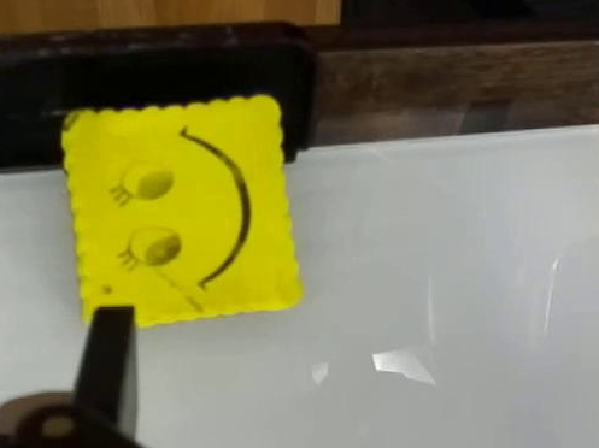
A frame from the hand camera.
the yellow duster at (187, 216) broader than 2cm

Yes.

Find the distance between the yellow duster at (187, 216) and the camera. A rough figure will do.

The yellow duster at (187, 216) sits about 0.20m away.

